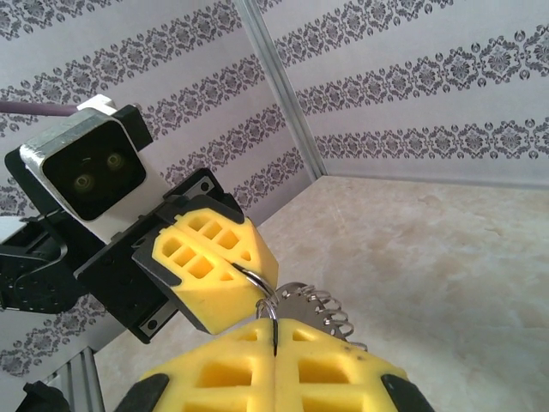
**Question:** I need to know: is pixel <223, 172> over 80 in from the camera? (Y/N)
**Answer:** N

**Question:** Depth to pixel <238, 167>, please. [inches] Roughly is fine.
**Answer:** 35 in

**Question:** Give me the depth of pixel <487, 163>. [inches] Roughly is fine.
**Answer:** 24 in

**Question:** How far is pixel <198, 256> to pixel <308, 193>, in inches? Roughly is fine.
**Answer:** 30 in

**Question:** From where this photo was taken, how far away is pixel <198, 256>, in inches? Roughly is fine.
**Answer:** 6 in

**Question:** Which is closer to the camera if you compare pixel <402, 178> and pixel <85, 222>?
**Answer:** pixel <85, 222>

